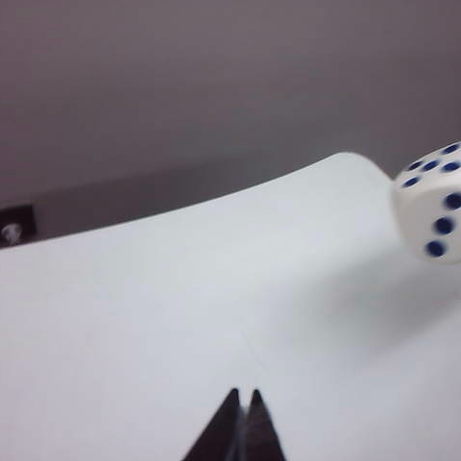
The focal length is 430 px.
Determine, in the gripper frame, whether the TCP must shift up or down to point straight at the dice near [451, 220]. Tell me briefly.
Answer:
It's down.
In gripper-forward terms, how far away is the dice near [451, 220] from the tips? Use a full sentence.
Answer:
Along the tool axis, the dice near [451, 220] sits beyond the tool tip by 26.7 cm.
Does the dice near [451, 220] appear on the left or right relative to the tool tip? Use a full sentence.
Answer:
Compared with the jaws, the dice near [451, 220] is off to the right.
